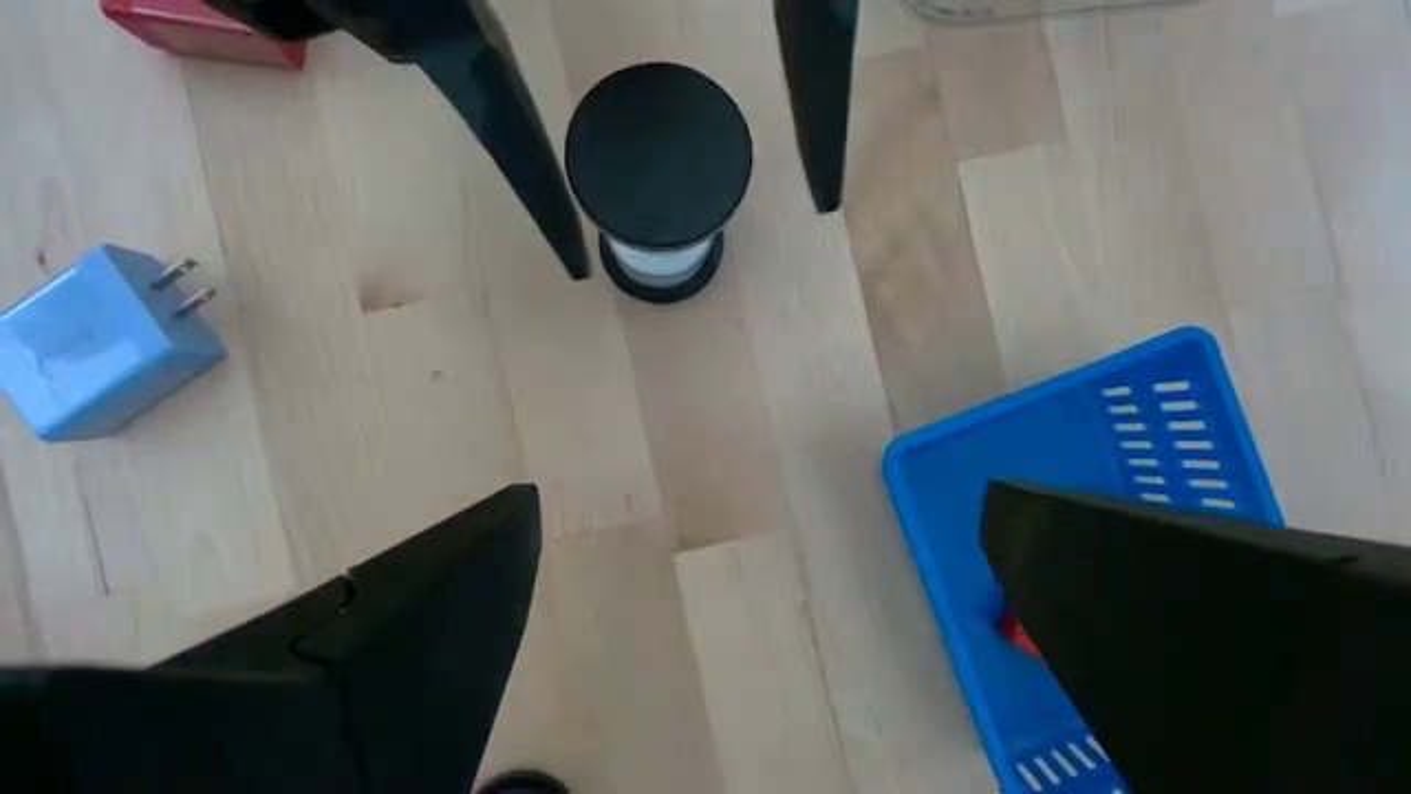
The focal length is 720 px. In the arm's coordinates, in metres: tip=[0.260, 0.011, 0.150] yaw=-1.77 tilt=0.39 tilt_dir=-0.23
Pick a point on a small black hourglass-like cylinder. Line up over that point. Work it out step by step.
Small black hourglass-like cylinder: at (658, 170)
Spot straight below the gripper: (725, 459)
Error right in the image ≈ -0.022 m
Error up in the image ≈ 0.076 m
Image right, in the arm's axes = (cos(yaw), sin(yaw)) = (cos(-1.77), sin(-1.77)) = (-0.198, -0.980)
Image up, in the arm's axes = (-sin(yaw), cos(yaw)) = (0.980, -0.198)
Move = error right · image right + error up · image up = -0.022 · (-0.198, -0.980) + 0.076 · (0.980, -0.198) = (0.079, 0.007) m
Goal = tip + move = (0.260, 0.011) + (0.079, 0.007) = (0.339, 0.018) m
Length of the move = √(0.079² + 0.007²) = 0.079 m
Lined up to begin with (within 0.02 m)? 0.079 ≥ 0.02, so no
